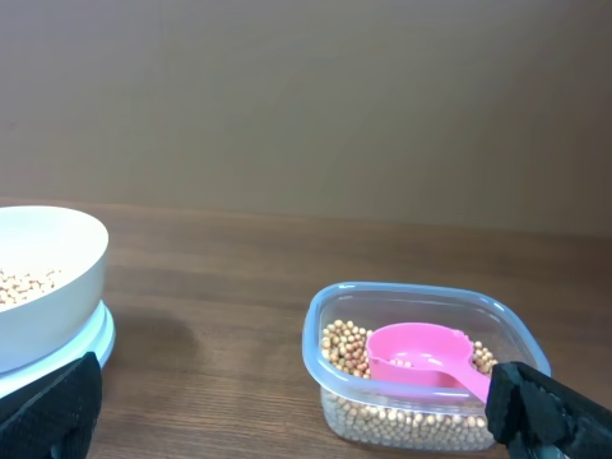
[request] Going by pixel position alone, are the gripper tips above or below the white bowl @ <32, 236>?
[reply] In the camera image, the gripper tips are below the white bowl @ <32, 236>.
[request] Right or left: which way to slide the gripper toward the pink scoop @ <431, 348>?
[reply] Right!
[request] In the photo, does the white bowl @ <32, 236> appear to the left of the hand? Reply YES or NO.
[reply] YES
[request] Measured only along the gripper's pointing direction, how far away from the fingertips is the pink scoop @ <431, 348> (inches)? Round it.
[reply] Roughly 7in ahead of the tips.
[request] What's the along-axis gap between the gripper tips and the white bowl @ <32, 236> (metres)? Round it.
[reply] Looks like 0.26m.
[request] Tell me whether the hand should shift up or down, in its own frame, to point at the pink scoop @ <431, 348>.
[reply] Move the gripper down.
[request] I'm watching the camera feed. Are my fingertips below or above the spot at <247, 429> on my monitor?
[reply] In the photo, the fingertips are above the spot at <247, 429>.
